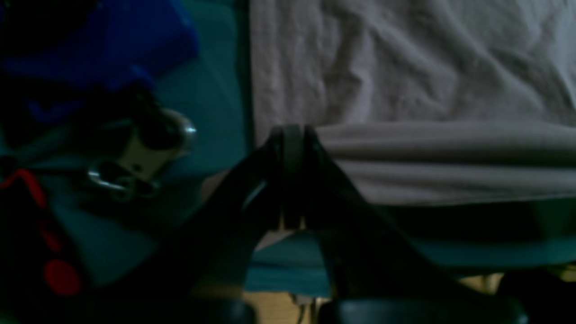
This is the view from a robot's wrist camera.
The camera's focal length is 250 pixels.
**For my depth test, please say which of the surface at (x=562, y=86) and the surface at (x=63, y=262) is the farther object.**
the surface at (x=562, y=86)

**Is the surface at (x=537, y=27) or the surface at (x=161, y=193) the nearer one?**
the surface at (x=161, y=193)

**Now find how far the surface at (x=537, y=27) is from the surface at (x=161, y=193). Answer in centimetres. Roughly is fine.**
32 centimeters

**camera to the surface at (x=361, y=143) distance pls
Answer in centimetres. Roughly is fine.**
16 centimeters

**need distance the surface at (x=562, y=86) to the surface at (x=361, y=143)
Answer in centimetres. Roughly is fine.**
18 centimeters

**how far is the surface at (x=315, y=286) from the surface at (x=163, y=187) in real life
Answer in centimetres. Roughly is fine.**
12 centimeters

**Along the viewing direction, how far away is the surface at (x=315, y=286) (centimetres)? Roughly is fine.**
16 centimeters

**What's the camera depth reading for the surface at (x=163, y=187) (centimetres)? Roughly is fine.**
16 centimeters

